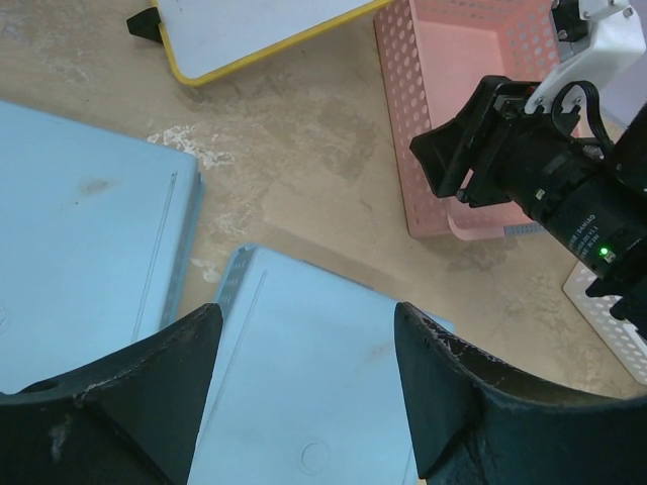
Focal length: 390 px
Input: Could you check if pixel (566,315) is closer to the camera than 36in? Return a boolean.
Output: True
Input: For the log: distance between pixel (566,315) and pixel (283,83)? No need to be exact.
Output: 18in
Input: How far is pixel (601,100) from pixel (143,431)? No need to be exact.
Output: 29in
Input: Please tell me the depth of pixel (151,280) as seen from the camera. No need to be exact.
Output: 10in
Input: Find the distance between pixel (283,83) and the camera. No need to be exact.
Output: 16in
